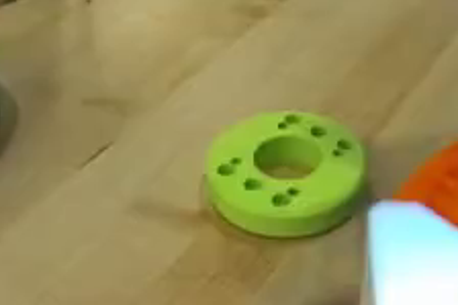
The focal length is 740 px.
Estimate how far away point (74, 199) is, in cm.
41.2
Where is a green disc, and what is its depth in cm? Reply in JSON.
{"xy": [287, 158], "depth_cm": 43.0}
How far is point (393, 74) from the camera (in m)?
0.519
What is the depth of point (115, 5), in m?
0.592
